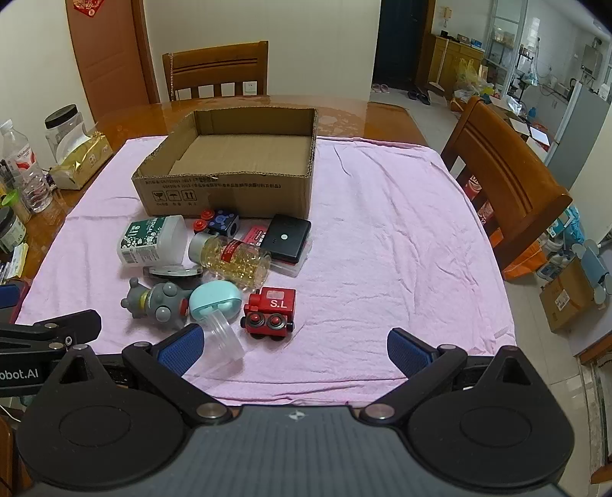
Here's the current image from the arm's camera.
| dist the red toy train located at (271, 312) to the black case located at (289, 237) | 11 cm |
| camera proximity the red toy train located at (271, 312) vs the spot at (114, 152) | the red toy train located at (271, 312) |
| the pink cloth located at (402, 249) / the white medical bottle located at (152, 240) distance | 32 cm |
